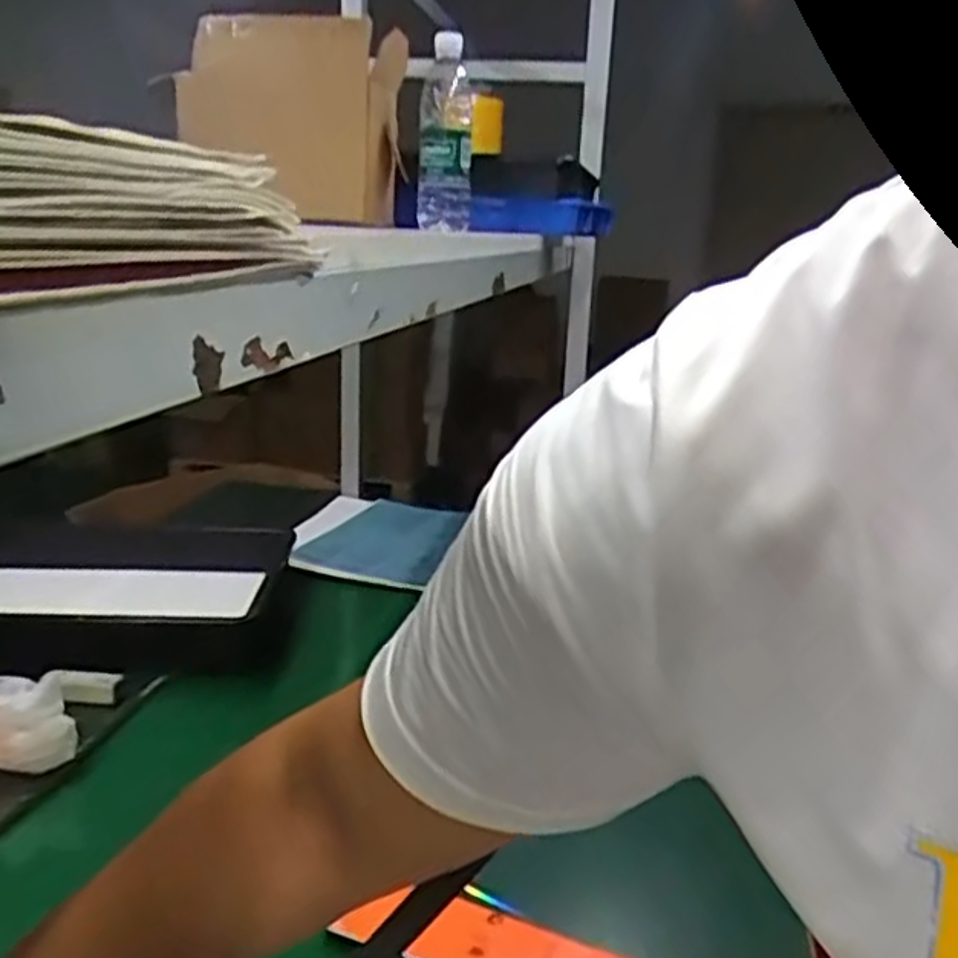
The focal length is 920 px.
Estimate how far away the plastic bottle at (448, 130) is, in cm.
104.5
